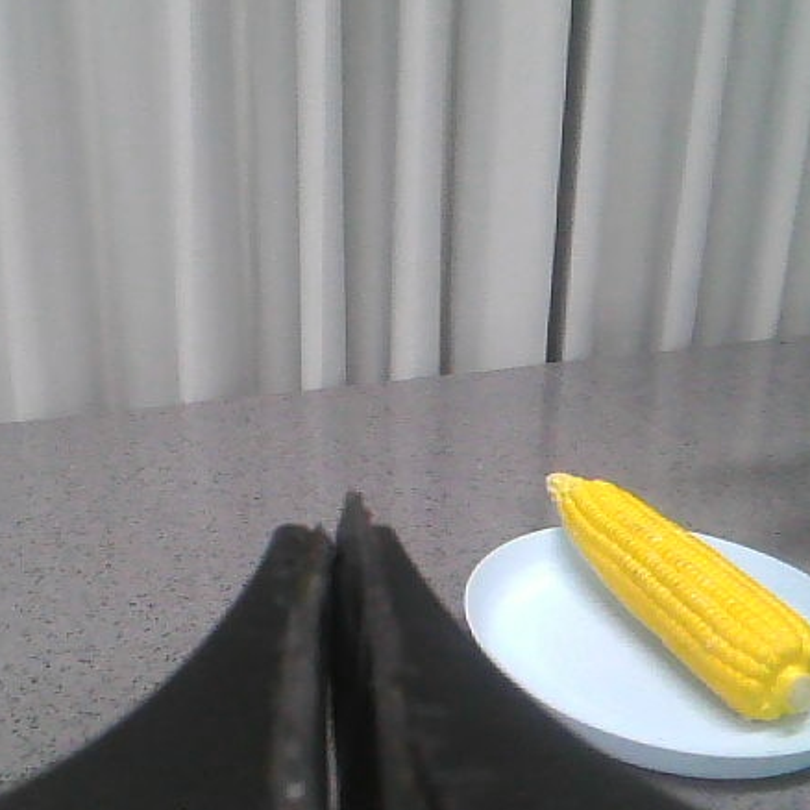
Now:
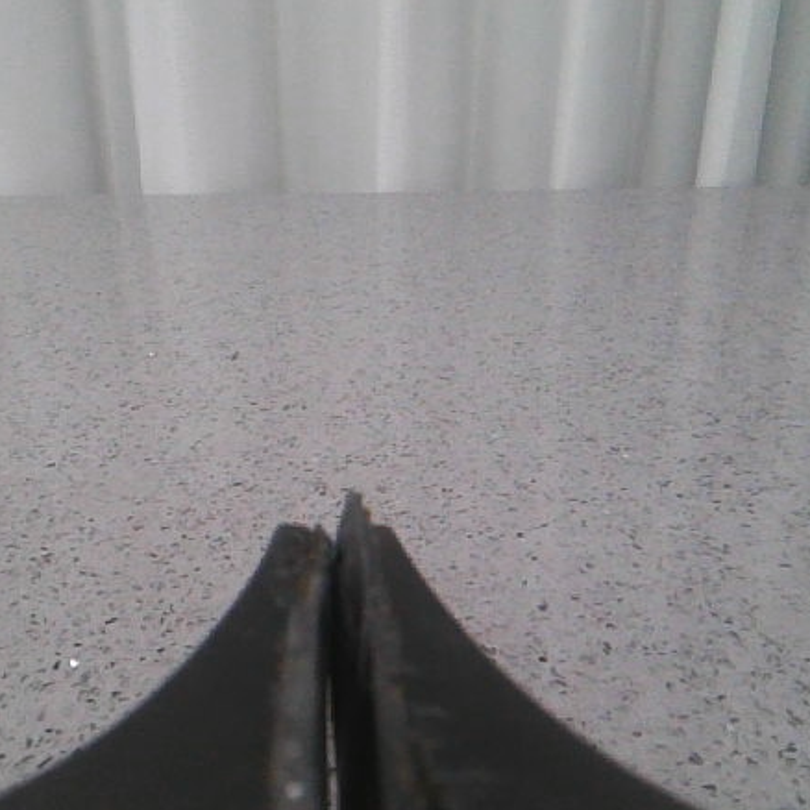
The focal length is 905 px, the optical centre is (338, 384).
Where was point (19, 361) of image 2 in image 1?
out of view
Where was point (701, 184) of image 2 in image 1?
[305, 386]
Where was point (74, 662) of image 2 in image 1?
out of view
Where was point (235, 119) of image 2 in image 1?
out of view
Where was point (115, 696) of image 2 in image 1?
out of view
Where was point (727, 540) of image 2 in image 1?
hidden
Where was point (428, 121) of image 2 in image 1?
[62, 354]
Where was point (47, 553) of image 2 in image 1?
out of view
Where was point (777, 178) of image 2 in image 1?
[363, 376]
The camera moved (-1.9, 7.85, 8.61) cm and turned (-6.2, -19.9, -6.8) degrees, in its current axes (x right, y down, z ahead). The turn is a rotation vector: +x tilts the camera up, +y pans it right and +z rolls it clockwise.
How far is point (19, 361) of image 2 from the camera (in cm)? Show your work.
Same point in image 1: out of view, so can't triangulate
Depth ≈ 40.2 cm
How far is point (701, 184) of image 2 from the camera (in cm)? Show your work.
Same point in image 1: (305, 386)
Lens distortion: small
Without the rotation = (305, 386) rotated by (6.2, 19.9, 6.8) degrees = (635, 300)
Shift in y = 300 - 184 = 116 px
Pixels from centre = 300 - 384 = -84 px
Depth = (focal length * move down - pixels from centre * move ahead) / shift = (905 * 7.85 - (-84) * 8.61) / 116 = (7104.25 - (-723.24)) / 116 = 7827.49 / 116 = 67.5 cm
